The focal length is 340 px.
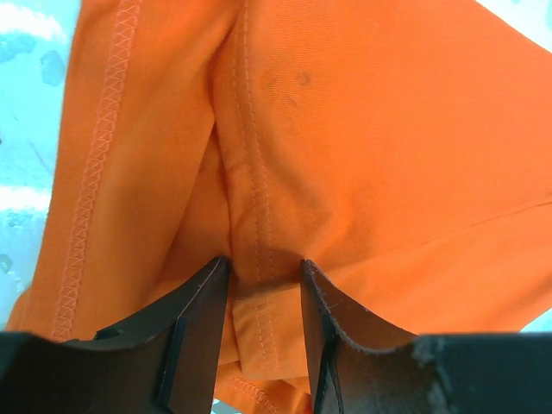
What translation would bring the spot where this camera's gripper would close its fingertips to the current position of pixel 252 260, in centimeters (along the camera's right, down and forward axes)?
(-0.5, -0.1, 0.5)

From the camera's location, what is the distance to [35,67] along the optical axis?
0.112 m

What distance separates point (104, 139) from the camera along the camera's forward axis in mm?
121

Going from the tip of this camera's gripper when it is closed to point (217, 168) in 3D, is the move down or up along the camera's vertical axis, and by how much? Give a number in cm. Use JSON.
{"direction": "up", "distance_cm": 4.2}

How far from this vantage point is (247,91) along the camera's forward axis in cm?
13.3

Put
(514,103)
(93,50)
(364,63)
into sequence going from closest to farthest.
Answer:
(93,50)
(364,63)
(514,103)

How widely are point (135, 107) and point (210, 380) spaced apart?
9.9 centimetres

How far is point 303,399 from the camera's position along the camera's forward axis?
20.8 cm

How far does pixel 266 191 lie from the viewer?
0.478ft

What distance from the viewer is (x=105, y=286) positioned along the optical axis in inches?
5.19

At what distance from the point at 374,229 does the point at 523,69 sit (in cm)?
12.0

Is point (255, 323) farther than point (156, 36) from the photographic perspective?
Yes

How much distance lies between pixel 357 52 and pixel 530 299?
20.6 cm

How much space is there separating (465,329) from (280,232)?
0.496 ft

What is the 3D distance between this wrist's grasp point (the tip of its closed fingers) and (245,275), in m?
0.013

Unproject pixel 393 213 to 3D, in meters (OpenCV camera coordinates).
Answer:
(0.056, 0.002, 0.168)

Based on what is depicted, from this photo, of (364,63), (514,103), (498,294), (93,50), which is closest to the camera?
(93,50)

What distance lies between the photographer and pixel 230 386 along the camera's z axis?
0.194 m

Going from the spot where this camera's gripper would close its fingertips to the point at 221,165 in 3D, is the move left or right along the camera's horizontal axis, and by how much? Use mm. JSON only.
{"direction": "left", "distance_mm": 18}

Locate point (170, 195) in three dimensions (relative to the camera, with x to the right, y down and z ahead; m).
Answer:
(-0.045, -0.006, 0.136)

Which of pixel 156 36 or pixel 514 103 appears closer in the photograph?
pixel 156 36

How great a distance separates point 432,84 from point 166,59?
0.124m

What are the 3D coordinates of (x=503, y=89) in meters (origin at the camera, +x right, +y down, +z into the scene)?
(0.118, -0.064, 0.177)

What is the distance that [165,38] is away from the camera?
0.119m

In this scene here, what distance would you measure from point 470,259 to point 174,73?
0.186 meters

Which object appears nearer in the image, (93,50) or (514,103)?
(93,50)

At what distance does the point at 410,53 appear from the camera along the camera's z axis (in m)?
0.156
